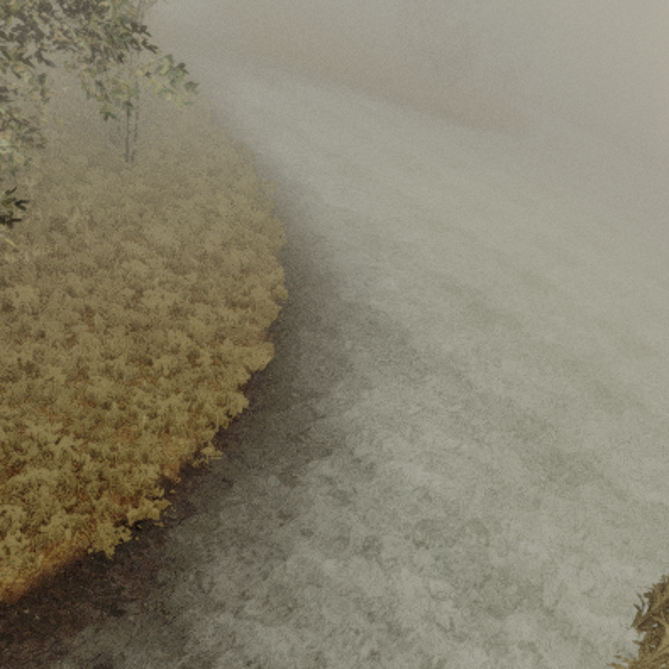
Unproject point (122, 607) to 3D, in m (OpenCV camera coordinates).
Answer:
(-3.15, 4.13, 8.17)

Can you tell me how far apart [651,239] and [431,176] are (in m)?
16.9

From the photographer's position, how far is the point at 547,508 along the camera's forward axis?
485 inches

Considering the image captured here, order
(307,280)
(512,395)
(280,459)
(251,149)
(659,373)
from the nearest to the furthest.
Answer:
(280,459), (512,395), (307,280), (659,373), (251,149)

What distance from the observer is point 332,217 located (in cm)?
2205

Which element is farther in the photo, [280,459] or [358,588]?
[280,459]

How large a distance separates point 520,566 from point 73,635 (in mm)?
8227

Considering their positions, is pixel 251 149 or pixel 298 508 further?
pixel 251 149

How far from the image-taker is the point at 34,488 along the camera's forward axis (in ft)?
29.4

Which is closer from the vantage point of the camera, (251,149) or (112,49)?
(112,49)

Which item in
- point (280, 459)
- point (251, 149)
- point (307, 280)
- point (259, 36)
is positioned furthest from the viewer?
point (259, 36)

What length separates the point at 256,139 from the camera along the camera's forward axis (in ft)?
86.2

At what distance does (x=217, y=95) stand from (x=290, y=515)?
25.0 m

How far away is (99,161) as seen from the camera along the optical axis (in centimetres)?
1900

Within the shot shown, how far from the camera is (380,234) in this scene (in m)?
22.3

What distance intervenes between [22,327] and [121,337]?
200 centimetres

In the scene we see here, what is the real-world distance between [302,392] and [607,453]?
9130mm

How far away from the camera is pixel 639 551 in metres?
12.0

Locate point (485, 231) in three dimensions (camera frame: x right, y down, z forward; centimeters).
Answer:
(754, -499, 2679)

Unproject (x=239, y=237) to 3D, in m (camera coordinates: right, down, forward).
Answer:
(-2.77, -2.83, 17.50)

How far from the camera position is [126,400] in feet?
37.1
